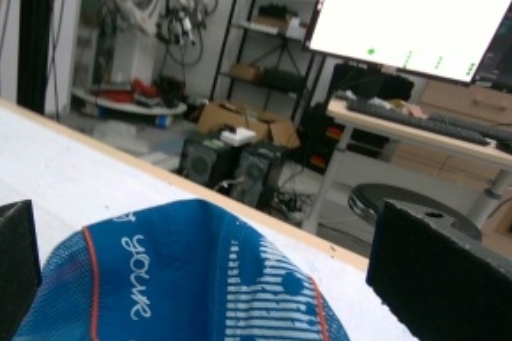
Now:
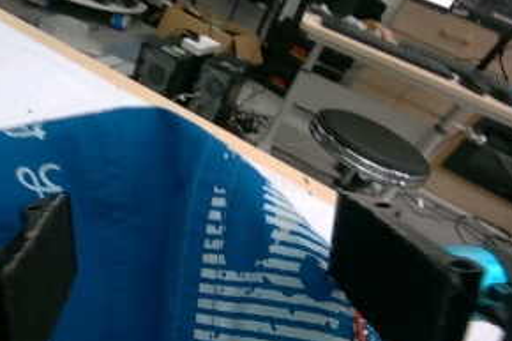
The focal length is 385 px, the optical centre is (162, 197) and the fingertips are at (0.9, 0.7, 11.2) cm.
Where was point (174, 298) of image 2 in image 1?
[213, 305]
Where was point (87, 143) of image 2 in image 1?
[159, 222]
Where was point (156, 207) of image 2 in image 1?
[200, 256]
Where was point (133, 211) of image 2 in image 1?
[186, 261]
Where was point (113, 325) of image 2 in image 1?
[179, 333]
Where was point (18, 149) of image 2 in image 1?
[121, 228]
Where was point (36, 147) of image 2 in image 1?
[130, 226]
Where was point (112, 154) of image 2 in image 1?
[173, 227]
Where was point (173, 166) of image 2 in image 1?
[208, 231]
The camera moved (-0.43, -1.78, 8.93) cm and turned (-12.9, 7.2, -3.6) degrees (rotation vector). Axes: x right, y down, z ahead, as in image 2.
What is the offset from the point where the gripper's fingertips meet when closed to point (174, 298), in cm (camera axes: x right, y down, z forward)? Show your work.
In image 1: (213, 305)
Lens distortion: small
Corrected for the turn = (213, 305) rotated by (12.9, -7.2, 3.6) degrees = (159, 216)
Parallax in y = 216 - 298 = -82 px
Pixels from centre = 216 - 197 = 19 px
Depth = (focal length · move down - pixels from centre · move ahead) / parallax = (385 · (-1.78) - 19 · 8.93) / (-82) = (-685.3 - 169.67) / (-82) = -854.97 / (-82) = 10.4 cm
Right of the camera = (x - centre x) · depth / focal length = (174 - 162) · 10.4 / 385 = 0.3 cm
Down from the camera = (y - centre y) · depth / focal length = (298 - 197) · 10.4 / 385 = 2.7 cm
Offset = (right, down, depth) - fingertips = (0.3, 2.7, 10.4) - (0.9, 0.7, 11.2) = (-0.6, 2.0, -0.8) cm
Is that point where the fingertips would close? maybe
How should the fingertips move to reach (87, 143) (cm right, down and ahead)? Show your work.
In image 1: (159, 222)
Lens distortion: small
Corrected for the turn = (159, 222) rotated by (12.9, -7.2, 3.6) degrees = (111, 133)
Parallax in x = 111 - 87 = 24 px
Pixels from centre = 111 - 162 = -51 px
Depth = (focal length · move right - pixels from centre · move ahead) / parallax = (385 · (-0.43) - (-51) · 8.93) / 24 = (-165.55 - (-455.43)) / 24 = 289.88 / 24 = 12.1 cm
Right of the camera = (x - centre x) · depth / focal length = (87 - 162) · 12.1 / 385 = -2.4 cm
Down from the camera = (y - centre y) · depth / focal length = (143 - 197) · 12.1 / 385 = -1.7 cm
Offset = (right, down, depth) - fingertips = (-2.4, -1.7, 12.1) - (0.9, 0.7, 11.2) = (-3.3, -2.4, 0.9) cm
Is that point where the fingertips would close? no
